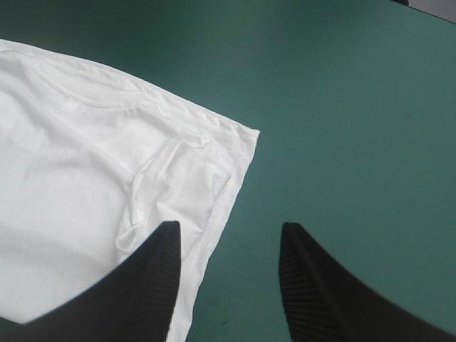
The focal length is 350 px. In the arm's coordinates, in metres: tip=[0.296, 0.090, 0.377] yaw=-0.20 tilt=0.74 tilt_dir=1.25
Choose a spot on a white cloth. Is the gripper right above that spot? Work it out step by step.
White cloth: at (108, 156)
Where the gripper would land: (197, 278)
Gap right in the image ≈ -0.113 m
Gap up in the image ≈ 0.135 m
Image right, in the arm's axes = (cos(yaw), sin(yaw)) = (cos(-0.20), sin(-0.20)) = (0.980, -0.199)
Image up, in the arm's axes = (-sin(yaw), cos(yaw)) = (0.199, 0.980)
Move = gap right × image right + gap up × image up = -0.113 × (0.980, -0.199) + 0.135 × (0.199, 0.980) = (-0.084, 0.155) m
Target = tip + move = (0.296, 0.090) + (-0.084, 0.155) = (0.212, 0.245) m
Length of the move = √((-0.084)² + 0.155²) = 0.176 m
Lined up (within 0.02 m)? 0.176 ≥ 0.02, so no
